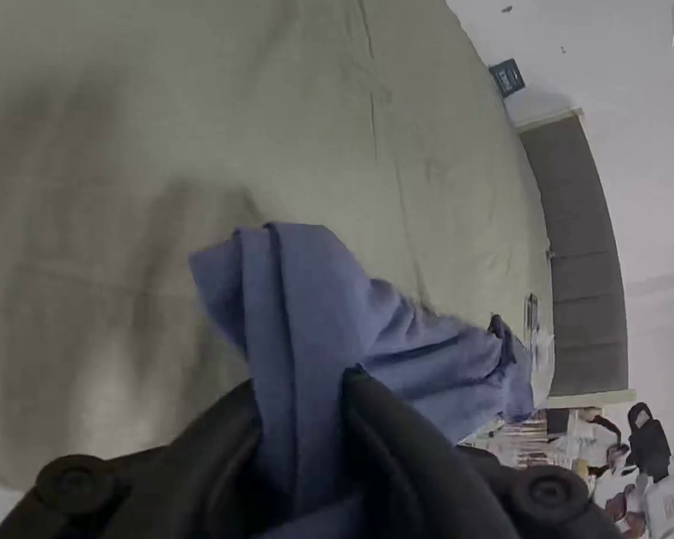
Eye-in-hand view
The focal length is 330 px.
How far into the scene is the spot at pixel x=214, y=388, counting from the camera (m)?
0.151

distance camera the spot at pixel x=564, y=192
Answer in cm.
108.2

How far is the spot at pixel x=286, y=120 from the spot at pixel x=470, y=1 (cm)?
112.0

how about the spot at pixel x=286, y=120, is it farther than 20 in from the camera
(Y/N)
N

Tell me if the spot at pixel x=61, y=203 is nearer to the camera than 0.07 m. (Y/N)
N

